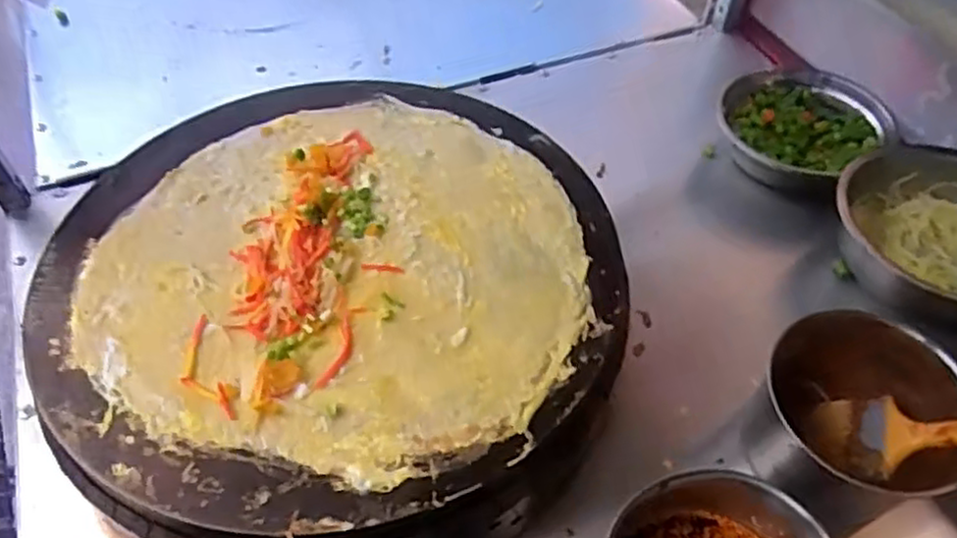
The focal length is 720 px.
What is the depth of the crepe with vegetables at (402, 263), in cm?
55.5
